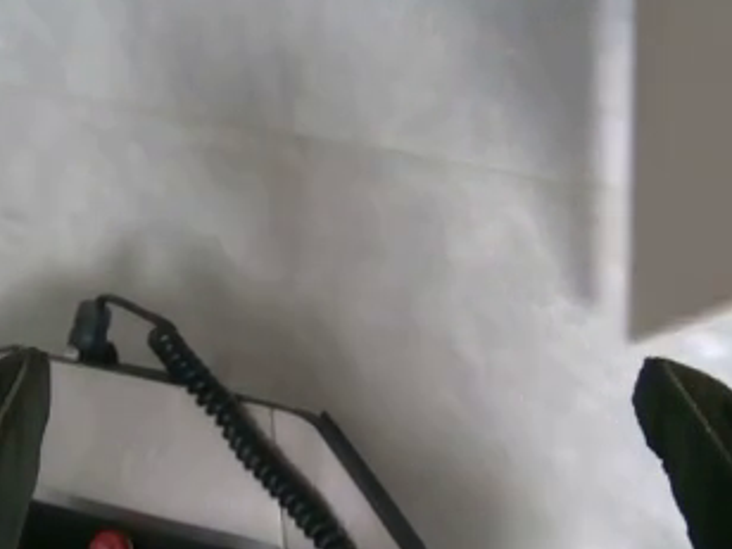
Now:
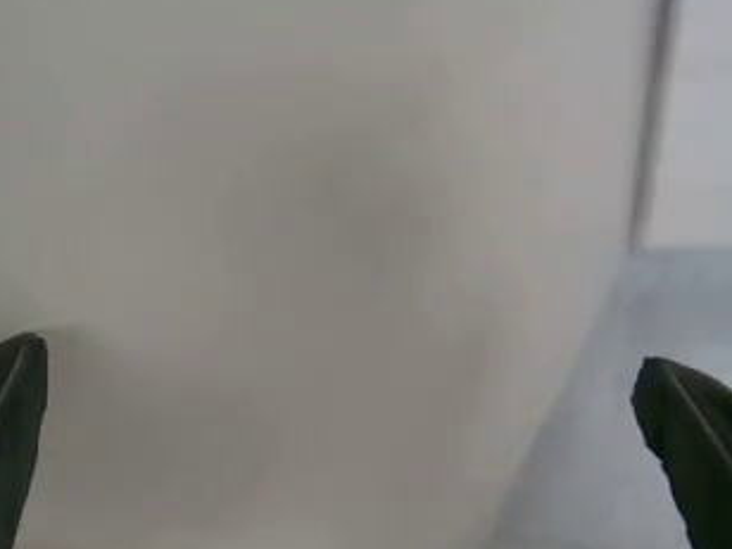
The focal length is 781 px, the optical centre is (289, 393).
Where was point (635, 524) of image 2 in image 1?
[569, 165]
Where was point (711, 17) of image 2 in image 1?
out of view
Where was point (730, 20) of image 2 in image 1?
out of view
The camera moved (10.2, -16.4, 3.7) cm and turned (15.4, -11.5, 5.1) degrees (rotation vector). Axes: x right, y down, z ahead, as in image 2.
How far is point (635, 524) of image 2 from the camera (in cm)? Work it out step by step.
In image 1: (569, 165)
Lens distortion: small
Corrected for the turn = (569, 165) rotated by (-15.4, 11.5, -5.1) degrees = (730, 339)
Parallax in y = 339 − 524 = -185 px
Pixels from centre = 339 − 393 = -54 px
Depth = (focal length × move down − pixels from centre × move ahead) / parallax = (781 × (-16.4) − (-54) × 3.7) / (-185) = (-12808.4 − (-199.8)) / (-185) = -12608.6 / (-185) = 68.2 cm
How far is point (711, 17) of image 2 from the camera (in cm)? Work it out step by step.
In image 1: out of view, so can't triangulate
Estimated depth ≈ 37.9 cm
